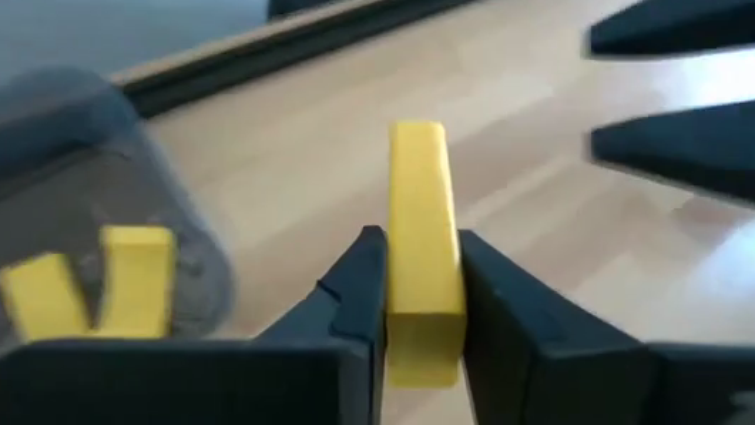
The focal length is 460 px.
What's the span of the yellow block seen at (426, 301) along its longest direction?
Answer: approx. 2.4 inches
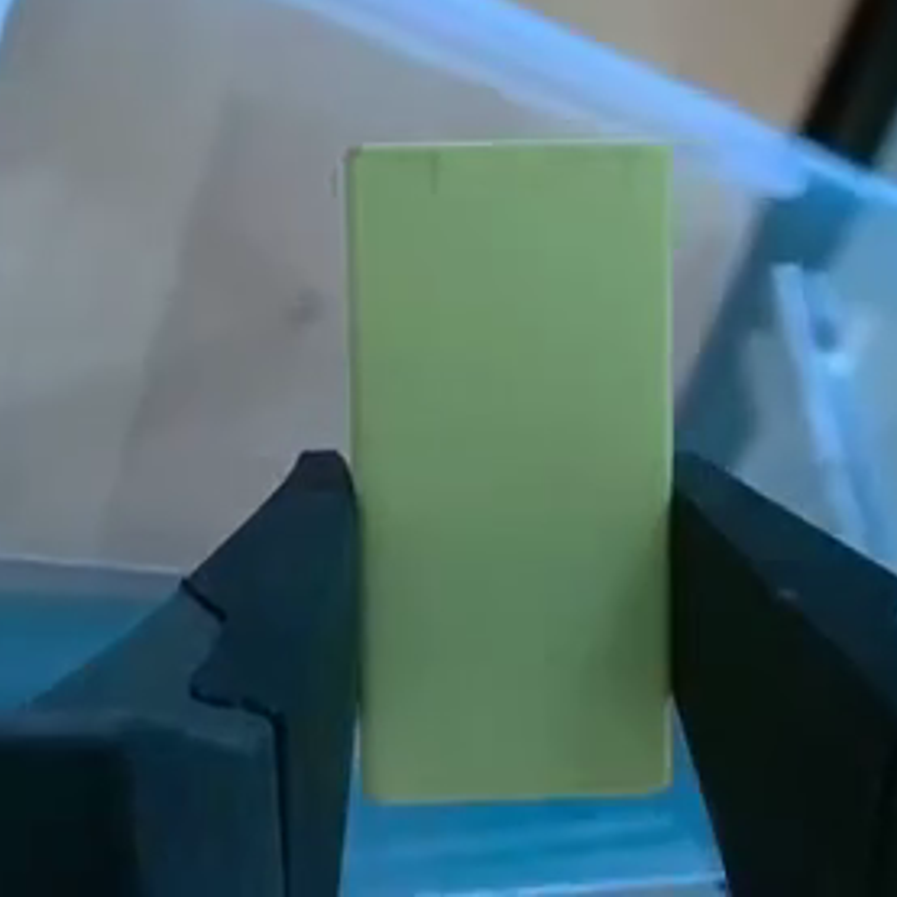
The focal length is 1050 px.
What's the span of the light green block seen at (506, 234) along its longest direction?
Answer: approx. 2.2 inches
